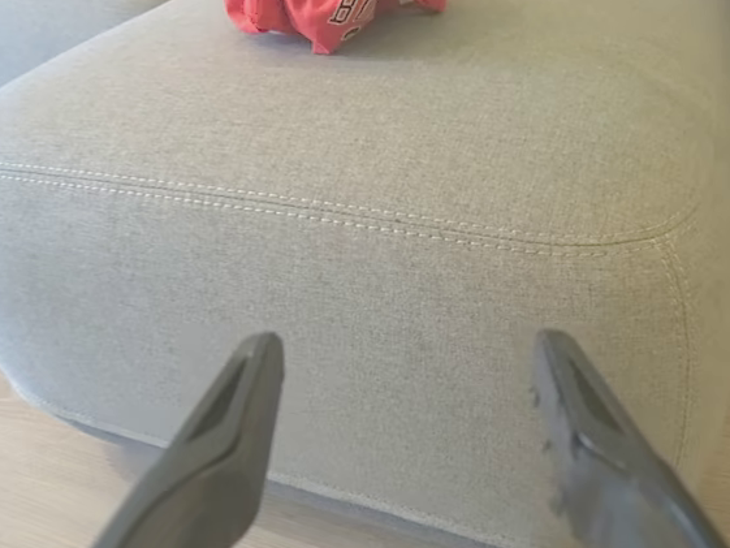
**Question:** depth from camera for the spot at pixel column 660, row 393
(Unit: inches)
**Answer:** 12.2 in

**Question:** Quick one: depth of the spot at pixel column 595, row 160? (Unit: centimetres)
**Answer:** 31.6 cm

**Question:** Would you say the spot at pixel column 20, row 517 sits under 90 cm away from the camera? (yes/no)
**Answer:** yes

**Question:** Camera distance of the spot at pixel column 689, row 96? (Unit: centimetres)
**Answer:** 36.7 cm

